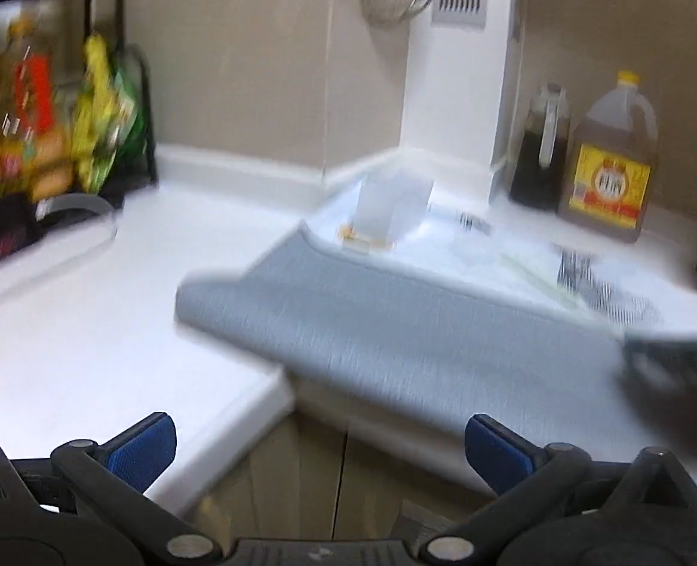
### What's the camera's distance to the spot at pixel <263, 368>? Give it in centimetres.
Approximately 29.9 cm

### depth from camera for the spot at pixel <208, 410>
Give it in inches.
Approximately 10.3 in

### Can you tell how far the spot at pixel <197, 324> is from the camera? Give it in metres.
Approximately 0.316 m

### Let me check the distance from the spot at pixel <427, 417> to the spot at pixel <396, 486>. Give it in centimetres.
Approximately 12.6 cm

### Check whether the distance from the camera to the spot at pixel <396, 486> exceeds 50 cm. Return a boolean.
False

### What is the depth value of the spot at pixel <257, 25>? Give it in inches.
Approximately 18.1 in

